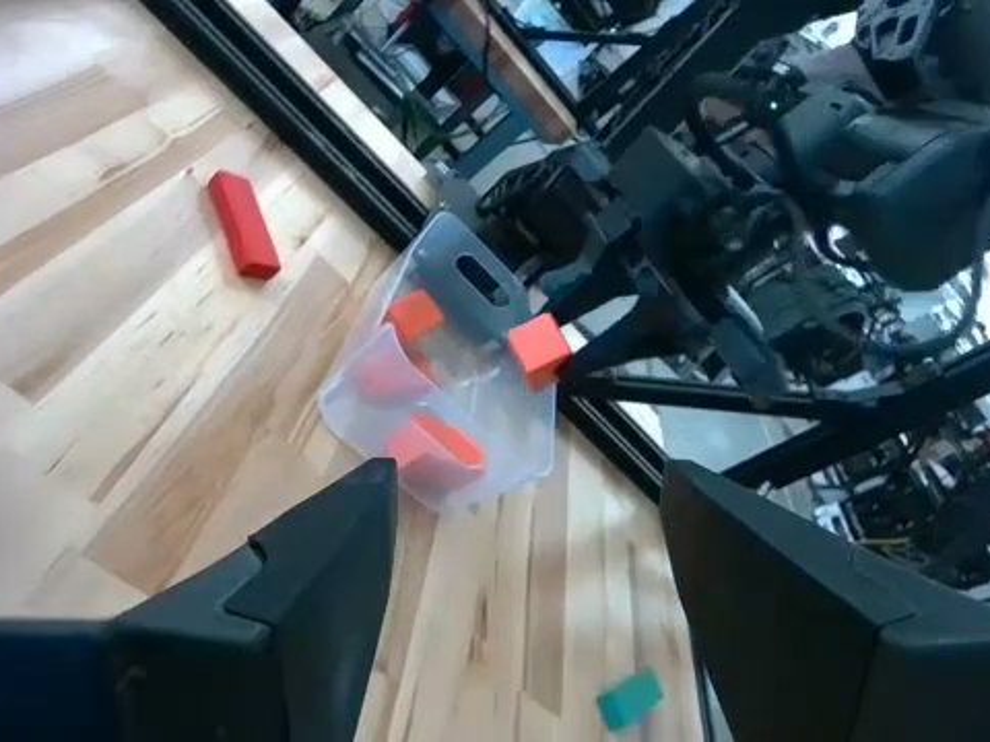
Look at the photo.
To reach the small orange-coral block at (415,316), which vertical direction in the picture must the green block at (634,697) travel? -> Up.
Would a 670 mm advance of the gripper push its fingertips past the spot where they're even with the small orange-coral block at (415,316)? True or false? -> True.
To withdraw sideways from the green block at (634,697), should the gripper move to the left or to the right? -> Left.
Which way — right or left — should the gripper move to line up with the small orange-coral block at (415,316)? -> Left.
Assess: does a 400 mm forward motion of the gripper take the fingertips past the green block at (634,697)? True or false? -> True.
